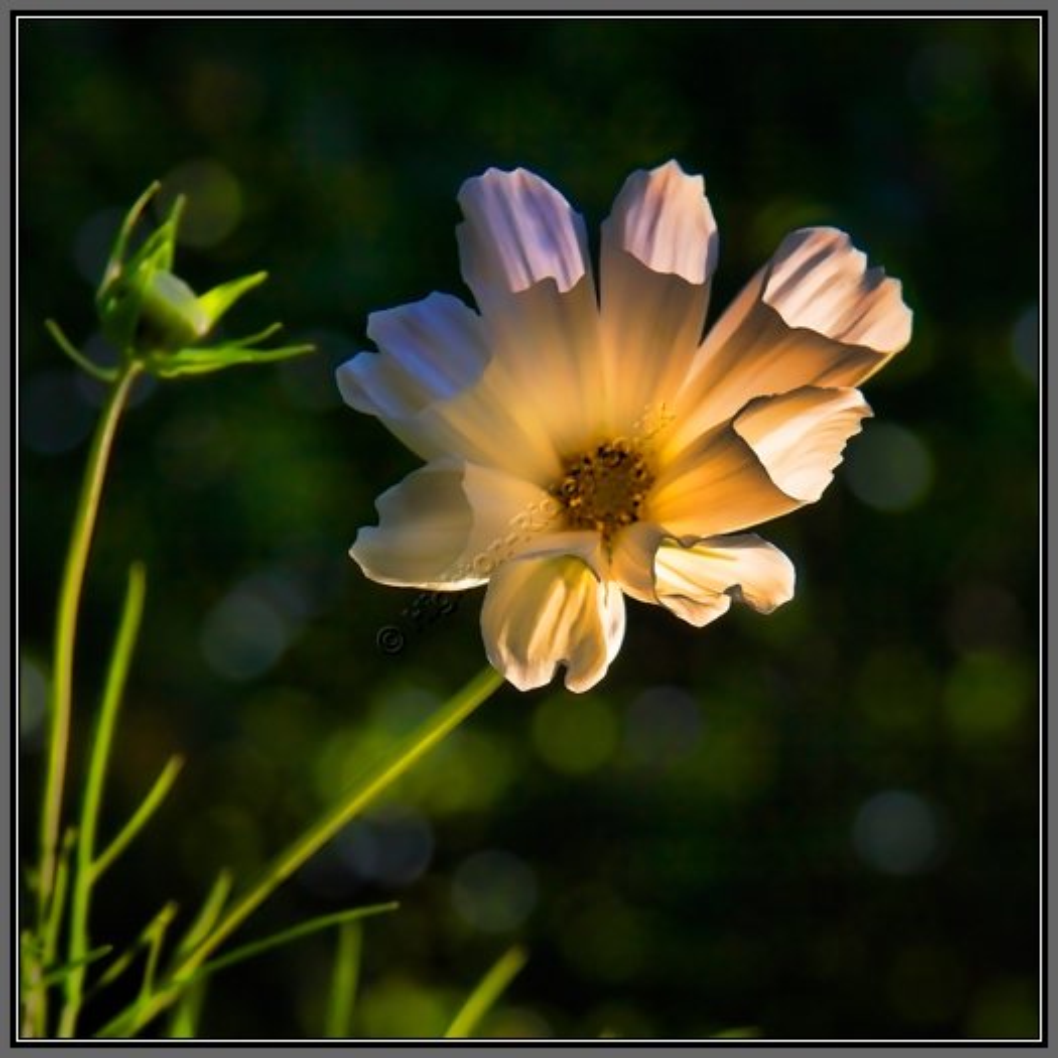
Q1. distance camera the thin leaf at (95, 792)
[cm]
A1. ~31.7 cm

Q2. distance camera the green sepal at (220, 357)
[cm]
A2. ~32.3 cm

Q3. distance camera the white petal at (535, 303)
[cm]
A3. ~29.7 cm

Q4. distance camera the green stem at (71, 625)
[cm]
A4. ~29.1 cm

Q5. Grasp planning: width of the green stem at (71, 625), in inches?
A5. ~0.1 in

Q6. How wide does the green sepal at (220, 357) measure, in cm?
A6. ~0.3 cm

